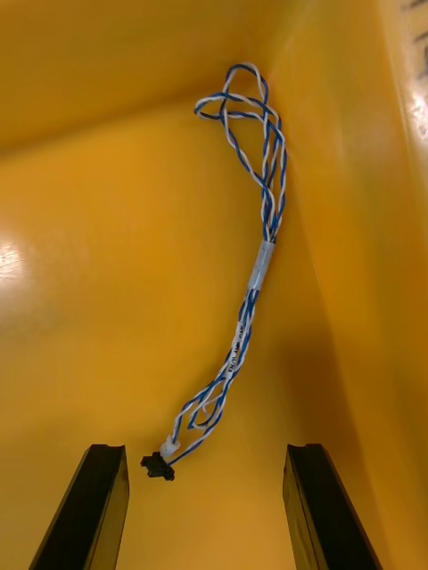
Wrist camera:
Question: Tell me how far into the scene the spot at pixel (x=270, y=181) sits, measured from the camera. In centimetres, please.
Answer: Its depth is about 13.9 centimetres.

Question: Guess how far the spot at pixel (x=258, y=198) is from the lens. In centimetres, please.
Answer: Approximately 14.1 centimetres.

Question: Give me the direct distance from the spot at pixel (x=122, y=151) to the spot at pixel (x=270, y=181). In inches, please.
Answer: They're about 2.3 inches apart.

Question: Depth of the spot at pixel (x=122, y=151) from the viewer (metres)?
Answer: The depth is 0.135 metres.

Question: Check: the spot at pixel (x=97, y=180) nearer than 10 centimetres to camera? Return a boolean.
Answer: false

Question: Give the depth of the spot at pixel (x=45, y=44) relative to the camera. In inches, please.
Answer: It's 3.6 inches away.

